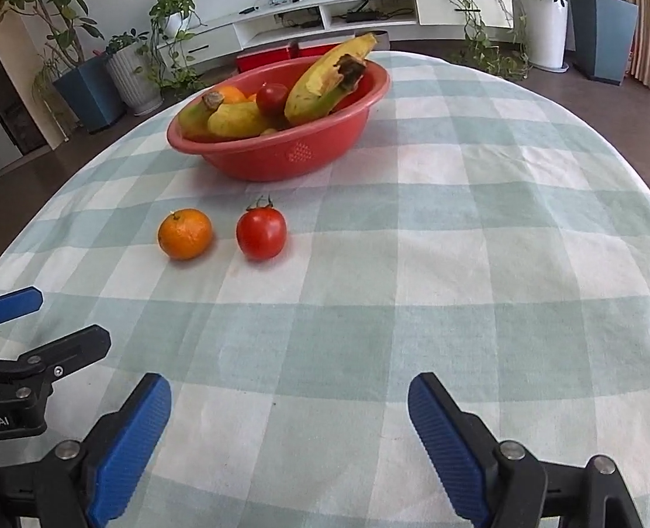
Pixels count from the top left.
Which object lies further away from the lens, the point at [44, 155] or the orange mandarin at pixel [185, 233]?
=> point at [44, 155]
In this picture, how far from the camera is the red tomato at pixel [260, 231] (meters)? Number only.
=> 0.209
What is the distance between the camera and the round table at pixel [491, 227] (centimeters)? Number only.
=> 20.7
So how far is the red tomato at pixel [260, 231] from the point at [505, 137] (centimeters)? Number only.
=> 23.0
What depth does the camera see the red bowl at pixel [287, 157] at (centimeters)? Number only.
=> 24.1
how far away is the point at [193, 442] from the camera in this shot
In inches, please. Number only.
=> 6.0
